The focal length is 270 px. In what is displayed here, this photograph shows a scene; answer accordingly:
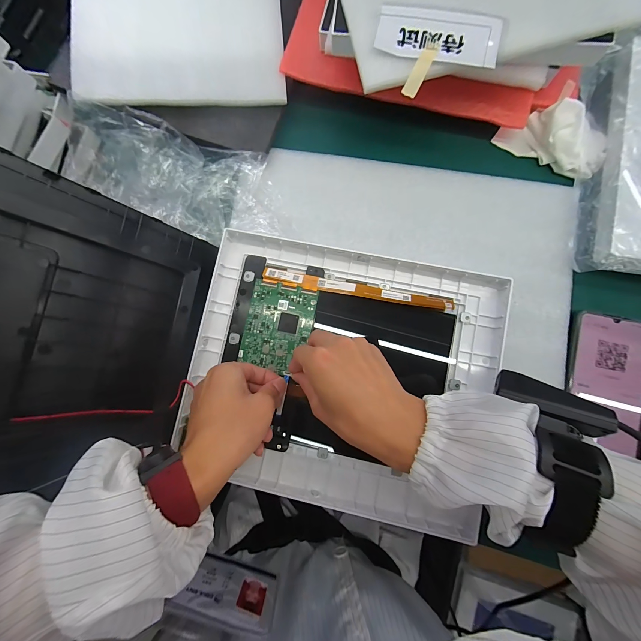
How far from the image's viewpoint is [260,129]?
0.316m

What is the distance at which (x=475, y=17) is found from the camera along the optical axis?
0.240 meters

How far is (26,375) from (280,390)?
19.0 centimetres

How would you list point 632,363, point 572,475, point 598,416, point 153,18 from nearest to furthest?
point 572,475 → point 598,416 → point 632,363 → point 153,18

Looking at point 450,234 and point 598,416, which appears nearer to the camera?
point 598,416

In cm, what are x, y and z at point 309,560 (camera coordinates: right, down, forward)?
(-1.4, 30.6, 34.8)

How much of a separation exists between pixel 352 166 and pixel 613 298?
315 millimetres

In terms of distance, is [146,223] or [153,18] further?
[153,18]

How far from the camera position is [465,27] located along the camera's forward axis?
0.239 meters

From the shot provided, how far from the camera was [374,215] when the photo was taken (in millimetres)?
310

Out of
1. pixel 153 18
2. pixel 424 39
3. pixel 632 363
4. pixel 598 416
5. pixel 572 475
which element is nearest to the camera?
pixel 572 475

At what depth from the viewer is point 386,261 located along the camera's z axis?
29.2cm

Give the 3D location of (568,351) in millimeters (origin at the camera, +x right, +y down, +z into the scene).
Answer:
(256, 31, 281)

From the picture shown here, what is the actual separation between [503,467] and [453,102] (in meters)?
0.354

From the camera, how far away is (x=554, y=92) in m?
0.299

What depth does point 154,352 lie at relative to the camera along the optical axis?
0.269m

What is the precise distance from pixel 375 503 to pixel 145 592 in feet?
0.674

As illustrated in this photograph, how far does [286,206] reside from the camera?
1.023 ft

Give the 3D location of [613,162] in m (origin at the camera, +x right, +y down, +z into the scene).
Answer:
(0.306, -0.165, 0.285)

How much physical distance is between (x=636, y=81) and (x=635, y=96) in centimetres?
1.6

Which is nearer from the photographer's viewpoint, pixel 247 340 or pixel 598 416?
pixel 598 416

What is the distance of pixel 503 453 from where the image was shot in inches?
6.35

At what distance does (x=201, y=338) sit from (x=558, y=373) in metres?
0.371
